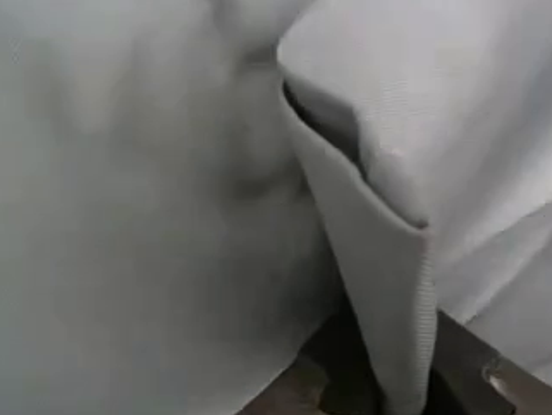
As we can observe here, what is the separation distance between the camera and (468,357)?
0.071 metres

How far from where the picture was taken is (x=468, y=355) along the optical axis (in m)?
0.072

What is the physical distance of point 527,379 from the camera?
6.5 centimetres

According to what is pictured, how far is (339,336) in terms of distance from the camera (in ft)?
0.262

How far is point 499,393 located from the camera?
0.202 feet
